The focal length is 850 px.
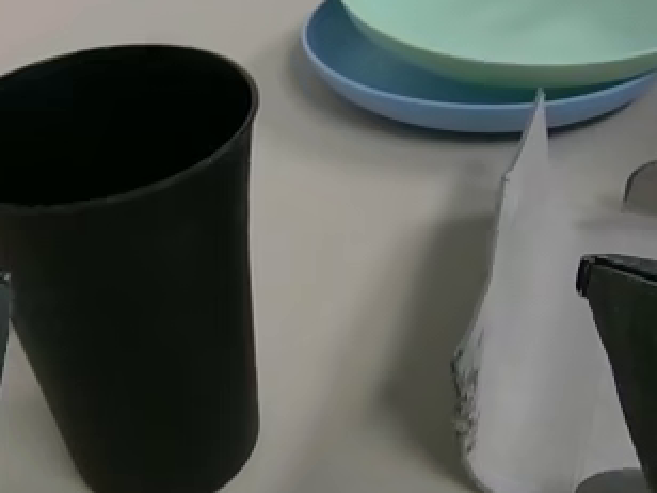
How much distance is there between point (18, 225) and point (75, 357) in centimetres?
4.2

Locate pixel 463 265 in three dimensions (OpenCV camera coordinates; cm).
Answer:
(4.7, 0.7, 31.0)

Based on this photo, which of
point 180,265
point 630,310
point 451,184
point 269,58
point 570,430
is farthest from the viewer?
point 269,58

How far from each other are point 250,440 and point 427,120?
0.181 metres

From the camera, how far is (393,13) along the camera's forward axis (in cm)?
44.4

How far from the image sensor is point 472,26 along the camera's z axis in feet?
1.455

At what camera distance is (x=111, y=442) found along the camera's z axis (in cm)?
21.2

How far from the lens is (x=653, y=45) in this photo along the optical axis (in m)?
0.401

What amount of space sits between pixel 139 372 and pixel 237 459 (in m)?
0.053

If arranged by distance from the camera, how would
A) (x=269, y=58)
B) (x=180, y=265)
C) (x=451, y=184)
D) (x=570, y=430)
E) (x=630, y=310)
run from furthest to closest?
(x=269, y=58)
(x=451, y=184)
(x=570, y=430)
(x=180, y=265)
(x=630, y=310)

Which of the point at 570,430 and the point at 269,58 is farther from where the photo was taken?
the point at 269,58

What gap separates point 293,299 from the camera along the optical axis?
0.973 feet

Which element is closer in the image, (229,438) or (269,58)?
(229,438)

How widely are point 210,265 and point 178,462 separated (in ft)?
0.197

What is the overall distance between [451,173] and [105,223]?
0.214m

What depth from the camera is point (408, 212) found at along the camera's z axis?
336 mm

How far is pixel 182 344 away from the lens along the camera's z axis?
197 millimetres

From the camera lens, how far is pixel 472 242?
0.320 m

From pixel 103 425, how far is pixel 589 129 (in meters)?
0.258

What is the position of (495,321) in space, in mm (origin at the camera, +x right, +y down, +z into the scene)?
(51, 23, 271)

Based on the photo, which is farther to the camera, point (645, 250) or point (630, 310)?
point (645, 250)

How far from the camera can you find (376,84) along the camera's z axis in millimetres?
405

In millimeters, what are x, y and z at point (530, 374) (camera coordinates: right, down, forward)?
(59, 38, 264)
